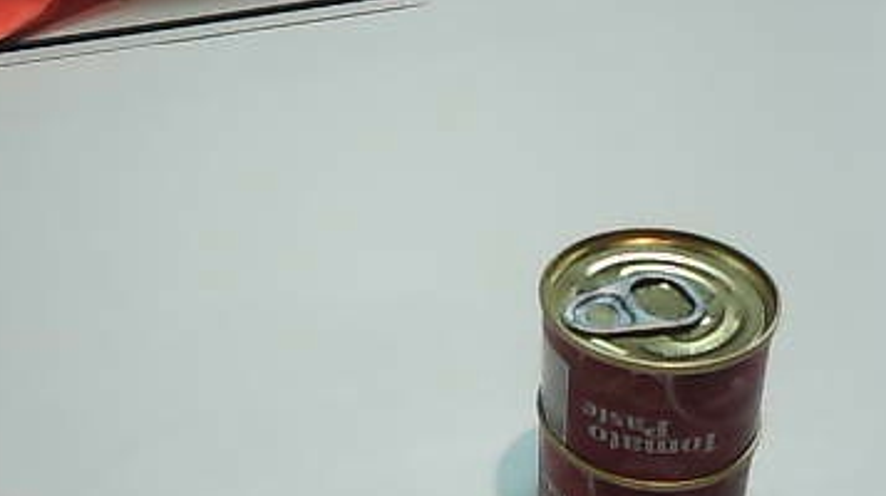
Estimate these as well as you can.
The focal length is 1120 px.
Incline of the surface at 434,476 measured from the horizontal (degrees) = 0 deg
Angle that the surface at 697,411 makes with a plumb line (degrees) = 0 deg
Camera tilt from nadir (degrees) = 56 deg
